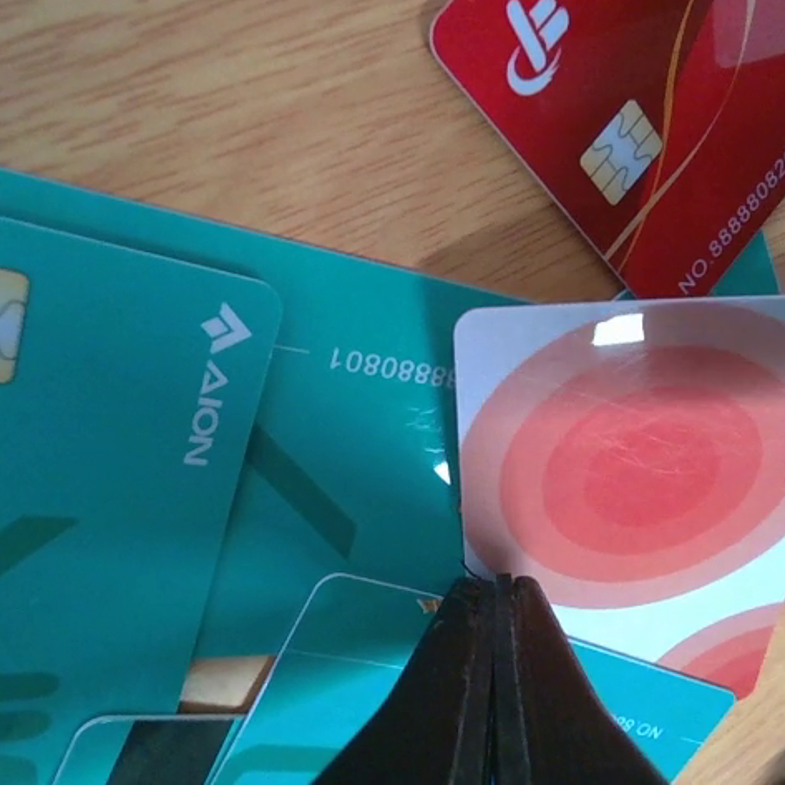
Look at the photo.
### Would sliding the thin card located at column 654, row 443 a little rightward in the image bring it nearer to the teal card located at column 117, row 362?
No.

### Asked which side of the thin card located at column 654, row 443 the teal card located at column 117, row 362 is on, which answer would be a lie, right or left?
Right.

